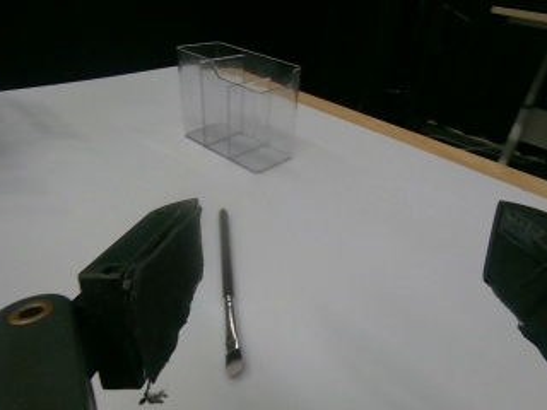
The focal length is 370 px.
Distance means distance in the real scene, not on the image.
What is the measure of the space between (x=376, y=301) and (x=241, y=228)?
124 millimetres

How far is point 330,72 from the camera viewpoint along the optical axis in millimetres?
1618

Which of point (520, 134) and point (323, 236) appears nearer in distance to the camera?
point (323, 236)

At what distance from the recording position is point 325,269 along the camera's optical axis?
0.28 metres

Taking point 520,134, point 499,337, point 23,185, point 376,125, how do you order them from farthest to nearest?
point 520,134
point 376,125
point 23,185
point 499,337

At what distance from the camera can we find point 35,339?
5.7 cm

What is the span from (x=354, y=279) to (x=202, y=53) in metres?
0.30

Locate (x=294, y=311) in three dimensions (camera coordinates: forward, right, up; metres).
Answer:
(0.243, 0.014, -0.070)

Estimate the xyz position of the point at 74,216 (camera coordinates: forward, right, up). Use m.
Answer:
(0.318, -0.161, -0.009)

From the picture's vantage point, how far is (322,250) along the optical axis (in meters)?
0.29

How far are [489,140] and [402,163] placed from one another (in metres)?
1.79

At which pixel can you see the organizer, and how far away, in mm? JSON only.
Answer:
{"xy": [240, 103], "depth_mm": 361}

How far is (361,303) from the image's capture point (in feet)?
0.82

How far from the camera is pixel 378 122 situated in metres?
0.58

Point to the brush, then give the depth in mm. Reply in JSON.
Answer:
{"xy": [228, 291], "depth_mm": 256}

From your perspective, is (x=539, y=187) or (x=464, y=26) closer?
(x=539, y=187)

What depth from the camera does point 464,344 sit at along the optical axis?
22.4 cm

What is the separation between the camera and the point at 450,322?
23.8cm
